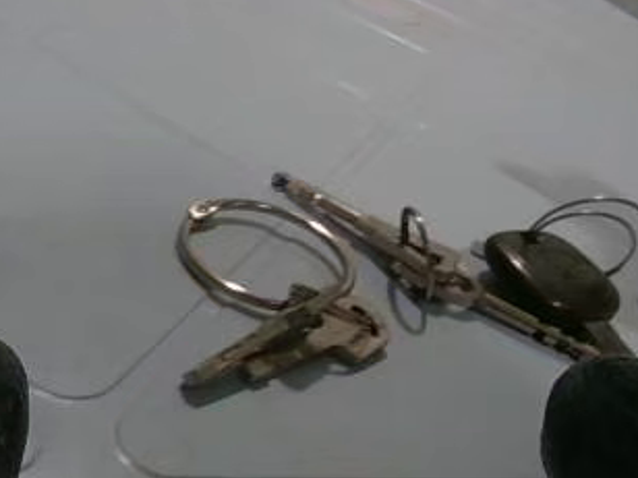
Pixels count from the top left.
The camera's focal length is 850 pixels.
So how much further back is point <473, 158> than point <175, 381>, then? [centimetres]
15.6
Determine whether point <448, 193> or point <274, 416> is closer to the camera.
point <274, 416>
Between point <137, 23> and point <514, 228>, which is at greater depth?
point <137, 23>
How much distance separates the camera from point <400, 301>? [centimetres]
19.9
